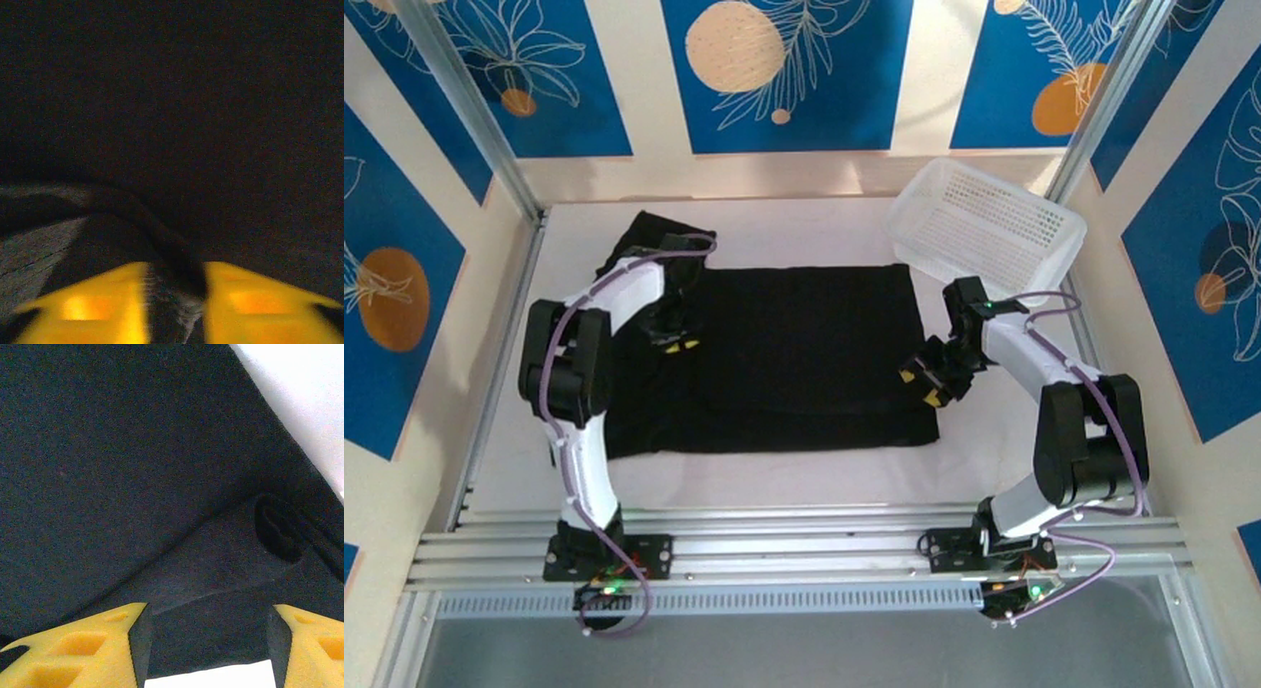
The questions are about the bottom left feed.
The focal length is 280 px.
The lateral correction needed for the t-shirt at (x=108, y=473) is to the left.
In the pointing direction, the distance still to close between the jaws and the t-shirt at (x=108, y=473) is 6.2 cm.
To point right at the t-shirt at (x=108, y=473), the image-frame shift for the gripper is up.
